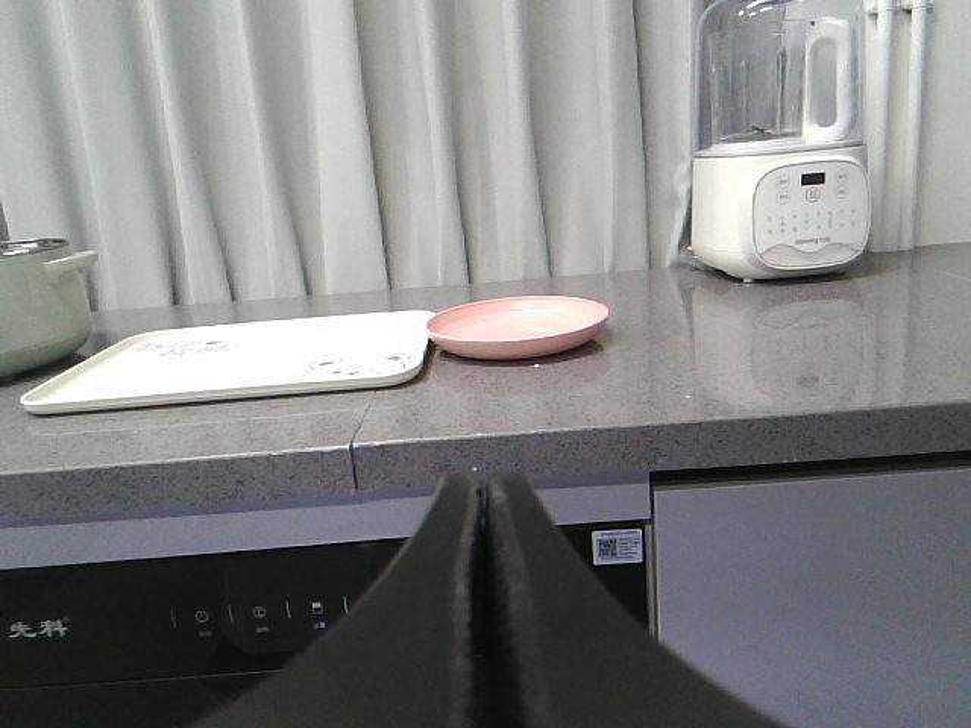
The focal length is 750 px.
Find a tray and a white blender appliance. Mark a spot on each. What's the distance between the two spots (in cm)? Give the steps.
Tray: pixel (375, 355), depth ≈ 78.6 cm
White blender appliance: pixel (780, 196), depth ≈ 93.4 cm
Difference in the image plane ≈ 51.7 cm
Depth difference = 93.4 − 78.6 = 14.8 cm
Straight-line distance = √(difference in the image plane² + depth difference²) = √(51.7² + 14.8²) = 53.8 cm
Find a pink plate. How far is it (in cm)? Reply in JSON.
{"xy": [524, 326], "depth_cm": 84.8}
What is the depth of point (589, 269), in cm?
118.1
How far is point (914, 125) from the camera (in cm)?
109.9
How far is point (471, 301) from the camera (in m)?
1.048
